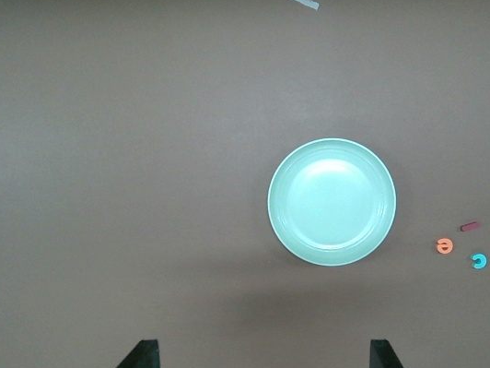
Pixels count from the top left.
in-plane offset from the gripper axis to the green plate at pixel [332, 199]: right: 79 mm, up: 47 mm
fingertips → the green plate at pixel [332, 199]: 419 mm
